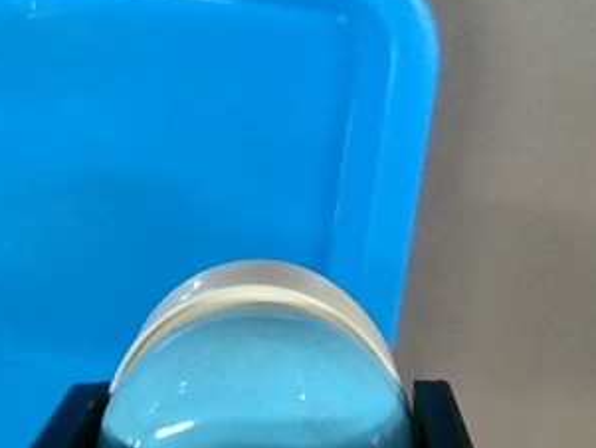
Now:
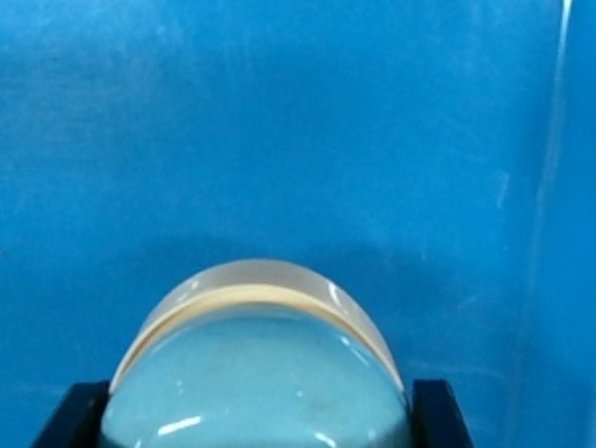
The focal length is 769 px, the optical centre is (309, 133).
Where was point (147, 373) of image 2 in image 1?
moved
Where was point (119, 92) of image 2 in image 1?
[51, 220]
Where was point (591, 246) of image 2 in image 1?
hidden
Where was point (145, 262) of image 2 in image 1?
[67, 329]
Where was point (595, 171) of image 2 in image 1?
hidden
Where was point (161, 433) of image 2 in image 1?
moved
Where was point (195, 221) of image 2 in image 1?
[99, 305]
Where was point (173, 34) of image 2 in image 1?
[86, 186]
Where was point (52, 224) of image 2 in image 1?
[5, 302]
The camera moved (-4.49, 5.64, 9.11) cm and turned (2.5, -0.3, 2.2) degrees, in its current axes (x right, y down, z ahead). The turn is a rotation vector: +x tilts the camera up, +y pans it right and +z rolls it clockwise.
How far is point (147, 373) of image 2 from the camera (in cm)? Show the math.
Same point in image 1: it moved, so can't triangulate
Estimated depth: about 13.0 cm
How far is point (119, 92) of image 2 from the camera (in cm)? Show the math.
Same point in image 1: (51, 220)
Lens distortion: small
Without the rotation = (51, 220) rotated by (-2.5, 0.3, -2.2) degrees = (58, 264)
Shift in y = 264 - 92 = 172 px
Pixels from centre = 264 - 133 = 131 px
Depth = (focal length * move down - pixels from centre * move ahead) / shift = (769 * 5.64 - 131 * 9.11) / 172 = (4337.16 - 1193.41) / 172 = 3143.75 / 172 = 18.3 cm
